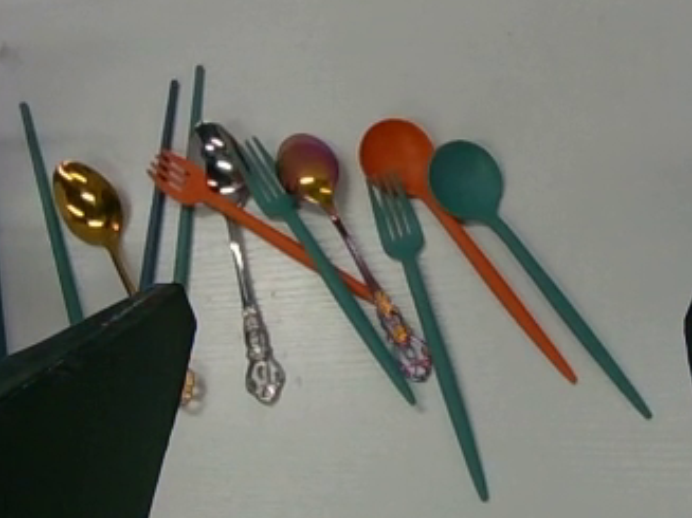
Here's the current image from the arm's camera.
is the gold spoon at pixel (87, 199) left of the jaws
Yes.
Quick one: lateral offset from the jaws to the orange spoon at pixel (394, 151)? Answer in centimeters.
Best guess: 2.3 centimeters left.
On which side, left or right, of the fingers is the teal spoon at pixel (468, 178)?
right
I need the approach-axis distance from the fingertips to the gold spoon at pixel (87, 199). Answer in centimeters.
Around 22.1 centimeters to go.
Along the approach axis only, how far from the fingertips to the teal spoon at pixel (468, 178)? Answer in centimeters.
I'd say 22.2 centimeters.
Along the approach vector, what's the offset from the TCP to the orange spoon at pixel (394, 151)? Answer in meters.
Approx. 0.238 meters.
